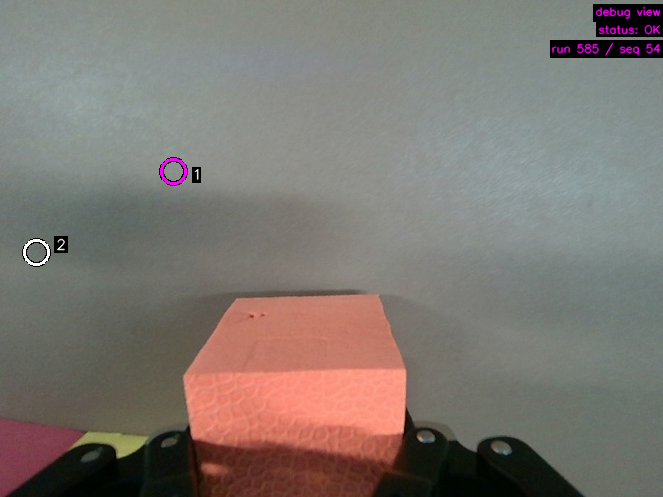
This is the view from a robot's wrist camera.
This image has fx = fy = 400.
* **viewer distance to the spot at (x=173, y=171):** 169 mm
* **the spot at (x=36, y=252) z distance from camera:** 175 mm
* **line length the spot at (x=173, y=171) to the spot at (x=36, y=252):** 72 mm
